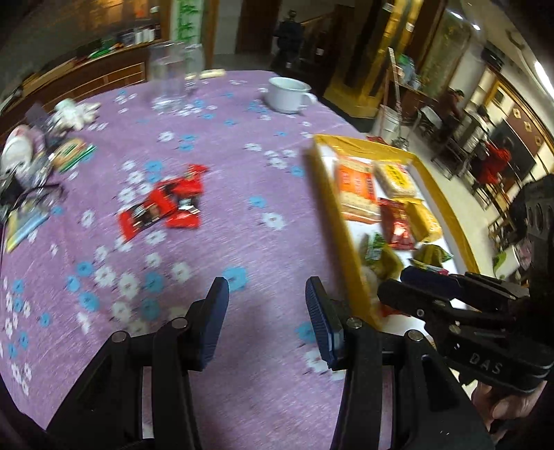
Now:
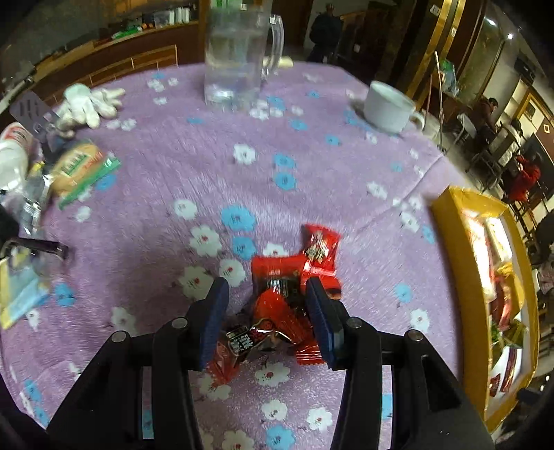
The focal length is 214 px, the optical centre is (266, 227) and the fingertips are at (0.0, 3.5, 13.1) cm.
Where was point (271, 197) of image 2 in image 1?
[174, 155]
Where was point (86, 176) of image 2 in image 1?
[75, 156]
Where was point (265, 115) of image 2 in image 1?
[187, 112]
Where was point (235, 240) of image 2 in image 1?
[150, 175]
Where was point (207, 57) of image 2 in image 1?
[149, 79]
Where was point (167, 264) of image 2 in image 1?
[114, 188]
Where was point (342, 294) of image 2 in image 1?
[201, 199]
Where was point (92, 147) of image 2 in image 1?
[78, 140]
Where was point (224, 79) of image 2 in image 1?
[164, 92]
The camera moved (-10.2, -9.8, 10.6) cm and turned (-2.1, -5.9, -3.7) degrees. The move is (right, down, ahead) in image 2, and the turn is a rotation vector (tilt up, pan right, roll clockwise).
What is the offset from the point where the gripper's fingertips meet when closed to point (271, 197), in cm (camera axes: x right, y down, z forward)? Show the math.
In image 1: (174, 155)
Lens distortion: too large to triangulate
Depth by eye ≈ 18.6 cm
Right of the camera = (x - centre x) × depth / focal length = (271 - 266) × 18.6 / 214 = 0.4 cm
Down from the camera = (y - centre y) × depth / focal length = (197 - 227) × 18.6 / 214 = -2.6 cm
Offset = (right, down, depth) - fingertips = (0.4, -2.6, 18.6) - (0.0, 3.5, 13.1) = (0.4, -6.1, 5.5) cm
Would closing now pinch that exact spot? no
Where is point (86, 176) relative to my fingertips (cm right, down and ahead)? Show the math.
In image 1: (75, 156)
Lens distortion: too large to triangulate
Depth by eye ≈ 16.0 cm
Right of the camera ≈ -18.8 cm
Down from the camera ≈ -5.3 cm
Offset = (right, down, depth) - fingertips = (-18.8, -5.3, 16.0) - (0.0, 3.5, 13.1) = (-18.8, -8.8, 2.9) cm
Would closing now pinch that exact spot? no
